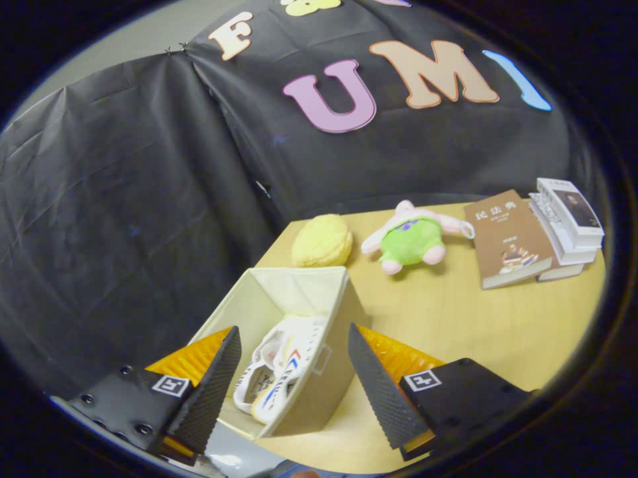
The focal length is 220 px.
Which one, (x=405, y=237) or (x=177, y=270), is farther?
(x=177, y=270)

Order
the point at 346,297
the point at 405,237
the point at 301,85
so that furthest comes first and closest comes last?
the point at 301,85, the point at 405,237, the point at 346,297

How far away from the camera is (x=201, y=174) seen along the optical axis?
78.9 cm

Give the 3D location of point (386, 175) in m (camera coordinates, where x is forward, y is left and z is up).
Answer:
(0.762, -0.257, 0.273)

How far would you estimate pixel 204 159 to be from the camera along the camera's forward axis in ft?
2.567

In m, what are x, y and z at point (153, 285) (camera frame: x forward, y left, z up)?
(0.598, 0.584, -0.185)

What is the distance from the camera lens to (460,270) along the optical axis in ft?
1.270

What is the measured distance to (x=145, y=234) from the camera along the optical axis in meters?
0.599

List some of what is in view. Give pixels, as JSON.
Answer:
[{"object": "open storage box", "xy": [330, 295]}]

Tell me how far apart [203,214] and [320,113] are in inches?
25.17

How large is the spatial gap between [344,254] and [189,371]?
465mm

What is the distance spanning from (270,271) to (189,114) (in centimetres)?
93.9

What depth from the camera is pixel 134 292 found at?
1.744 ft

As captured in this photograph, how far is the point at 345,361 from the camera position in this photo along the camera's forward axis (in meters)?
0.251

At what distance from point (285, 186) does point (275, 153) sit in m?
0.180

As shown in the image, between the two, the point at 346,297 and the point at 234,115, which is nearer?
the point at 346,297

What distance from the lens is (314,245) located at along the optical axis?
51.2cm

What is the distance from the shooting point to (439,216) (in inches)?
17.07
